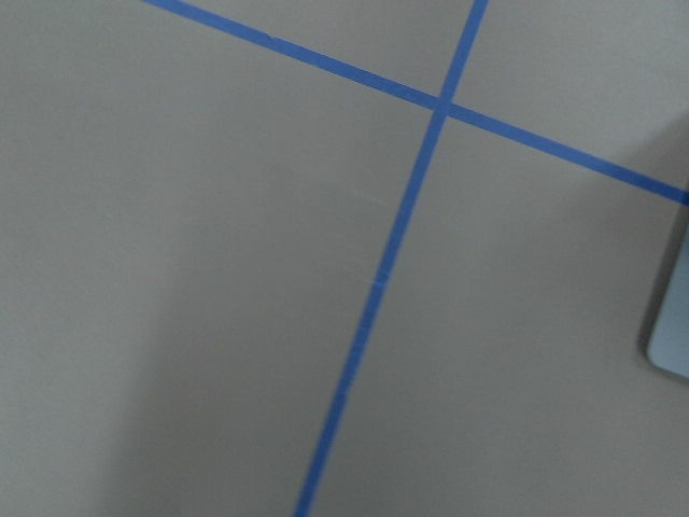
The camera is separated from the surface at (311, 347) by 35.4 centimetres.
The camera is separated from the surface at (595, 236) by 35.9 centimetres.
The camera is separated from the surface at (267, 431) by 35.2 centimetres.
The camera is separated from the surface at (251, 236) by 35.7 centimetres.
